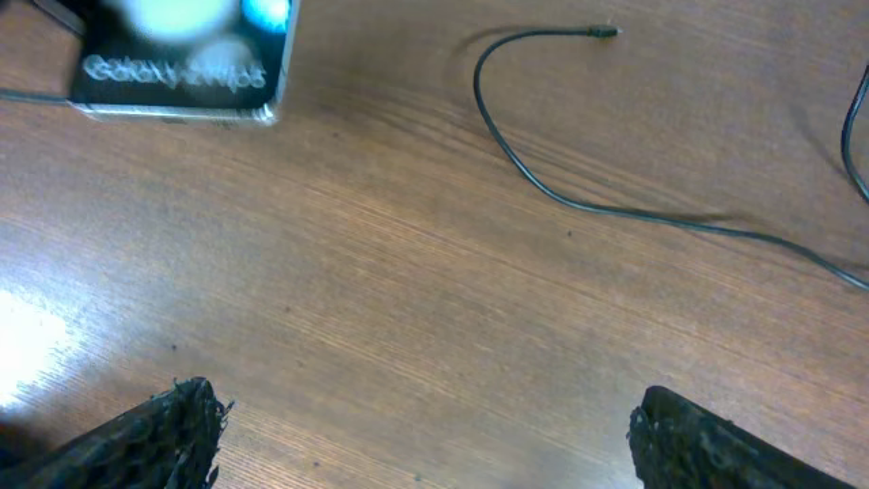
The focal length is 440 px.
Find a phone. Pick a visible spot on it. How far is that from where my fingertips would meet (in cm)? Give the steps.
Where the fingertips would meet: at (429, 404), depth ≈ 9.5 cm
Phone: at (185, 59), depth ≈ 14.2 cm
Ahead = object depth − fingertip depth = 14.2 − 9.5 = 4.7 cm
Right of the fingertips ≈ -7.9 cm
Down from the fingertips ≈ -9.5 cm
Straight-line distance = √(ahead² + right² + down²) = √(4.7² + (-7.9)² + (-9.5)²) = 13.2 cm
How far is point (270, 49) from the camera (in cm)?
14.4
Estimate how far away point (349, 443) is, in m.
0.308
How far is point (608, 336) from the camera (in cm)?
31.8
